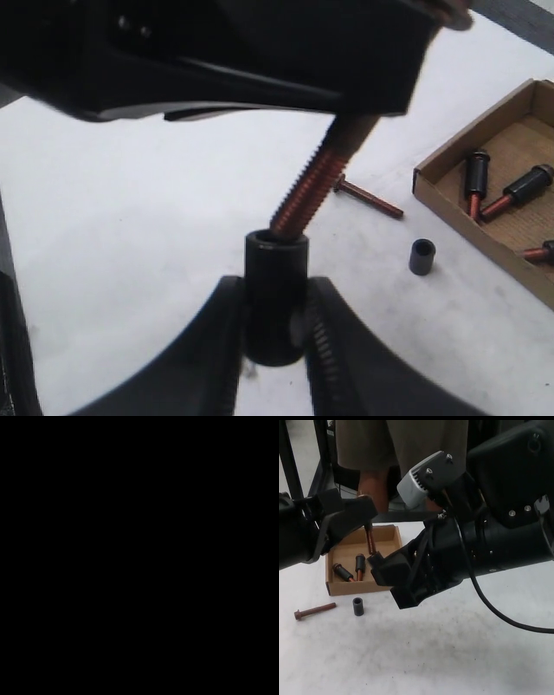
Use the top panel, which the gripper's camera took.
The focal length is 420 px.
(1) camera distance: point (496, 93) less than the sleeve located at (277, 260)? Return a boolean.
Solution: False
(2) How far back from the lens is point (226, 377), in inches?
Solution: 3.2 inches
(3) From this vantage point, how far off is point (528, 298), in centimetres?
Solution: 32.8 centimetres
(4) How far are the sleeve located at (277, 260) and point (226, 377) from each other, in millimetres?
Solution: 34 millimetres
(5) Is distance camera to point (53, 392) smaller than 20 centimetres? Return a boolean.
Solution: False
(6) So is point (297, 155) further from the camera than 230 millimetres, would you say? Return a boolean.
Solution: True
